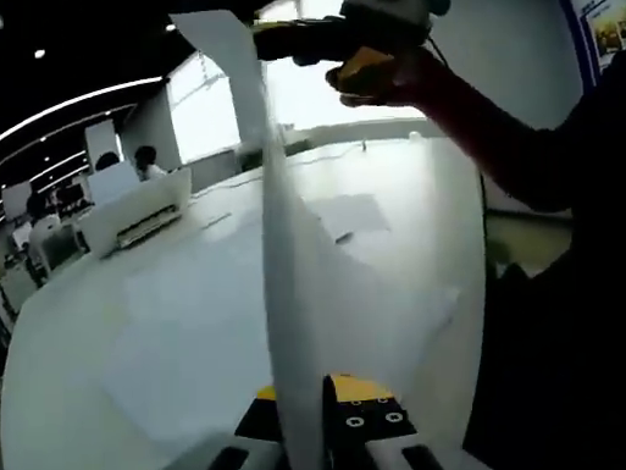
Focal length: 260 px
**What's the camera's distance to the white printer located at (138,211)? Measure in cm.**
Around 68.7 centimeters.

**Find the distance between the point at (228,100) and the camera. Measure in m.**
Around 3.026 meters.

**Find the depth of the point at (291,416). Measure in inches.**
Around 2.7 inches.

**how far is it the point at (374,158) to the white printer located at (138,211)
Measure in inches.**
Around 36.0 inches.

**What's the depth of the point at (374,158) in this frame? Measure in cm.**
Around 103.0 centimeters.

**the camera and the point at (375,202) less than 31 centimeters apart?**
No.

